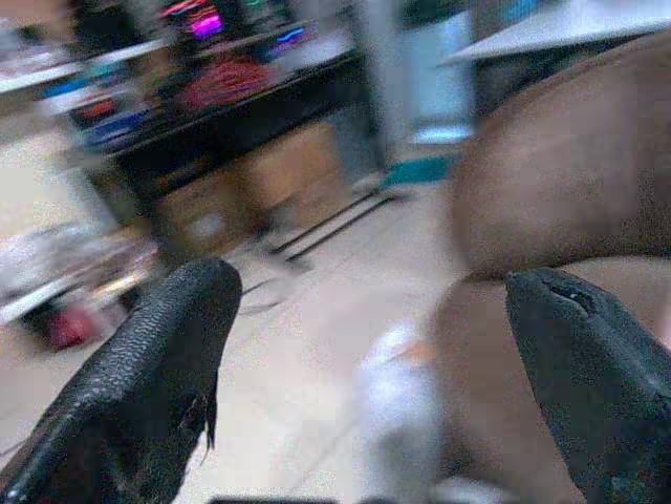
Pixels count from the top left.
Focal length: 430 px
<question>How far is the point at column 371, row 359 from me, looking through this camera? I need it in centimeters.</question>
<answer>75.3</answer>
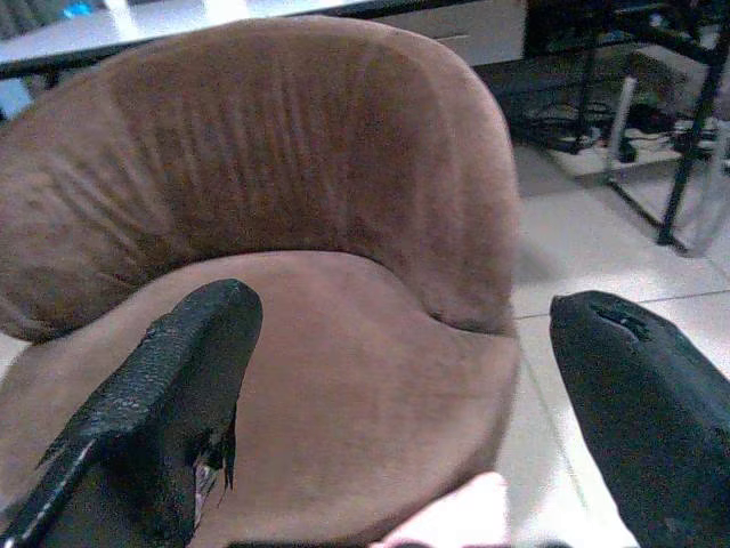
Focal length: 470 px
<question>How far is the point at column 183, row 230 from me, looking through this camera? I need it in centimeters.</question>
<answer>82.2</answer>
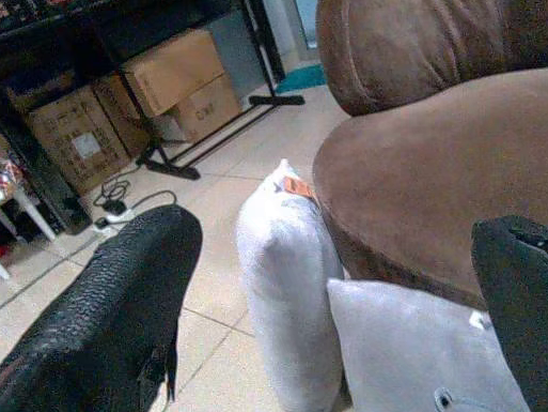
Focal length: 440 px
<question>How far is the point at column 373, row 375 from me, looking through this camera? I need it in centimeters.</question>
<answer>42.6</answer>
